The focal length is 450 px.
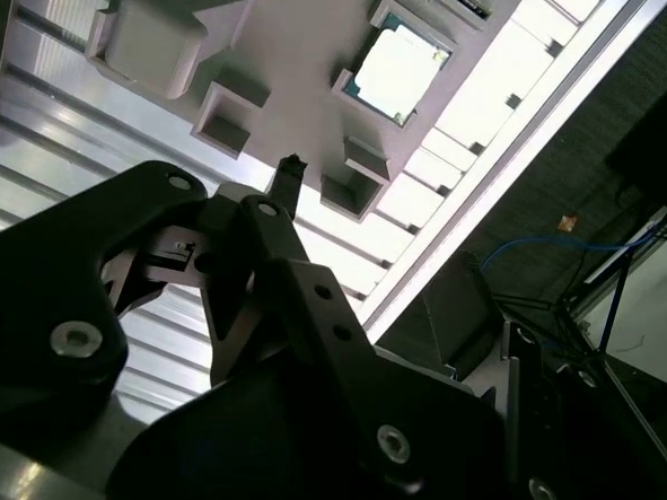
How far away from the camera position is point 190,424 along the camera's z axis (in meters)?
0.061

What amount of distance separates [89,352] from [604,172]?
1.368 meters

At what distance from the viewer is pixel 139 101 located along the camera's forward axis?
31.5 cm

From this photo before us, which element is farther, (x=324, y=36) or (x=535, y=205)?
(x=535, y=205)

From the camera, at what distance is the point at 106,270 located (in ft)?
0.258

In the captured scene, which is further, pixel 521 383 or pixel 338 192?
pixel 338 192

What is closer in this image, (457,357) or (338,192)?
(457,357)

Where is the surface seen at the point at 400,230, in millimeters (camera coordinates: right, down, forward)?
(54, -16, 366)

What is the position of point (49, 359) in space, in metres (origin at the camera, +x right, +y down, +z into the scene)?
(-0.036, 0.014, 0.056)

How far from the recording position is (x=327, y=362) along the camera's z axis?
0.240ft

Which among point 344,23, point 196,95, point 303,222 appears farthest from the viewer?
point 303,222

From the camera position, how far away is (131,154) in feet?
1.101

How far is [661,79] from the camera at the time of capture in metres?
1.060

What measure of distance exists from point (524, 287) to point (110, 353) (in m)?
1.464

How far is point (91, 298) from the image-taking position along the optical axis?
67 mm

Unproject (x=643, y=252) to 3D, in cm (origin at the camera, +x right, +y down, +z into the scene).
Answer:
(80.2, 0.6, 113.5)

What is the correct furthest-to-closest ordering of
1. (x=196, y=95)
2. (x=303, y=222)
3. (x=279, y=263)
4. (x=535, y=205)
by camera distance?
(x=535, y=205)
(x=303, y=222)
(x=196, y=95)
(x=279, y=263)

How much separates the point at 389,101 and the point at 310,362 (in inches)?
9.74

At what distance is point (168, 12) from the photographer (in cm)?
15.8

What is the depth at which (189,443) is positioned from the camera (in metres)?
0.058

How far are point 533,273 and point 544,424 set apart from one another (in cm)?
139.4

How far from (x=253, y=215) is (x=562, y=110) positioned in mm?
285

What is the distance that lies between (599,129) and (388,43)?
3.563 ft
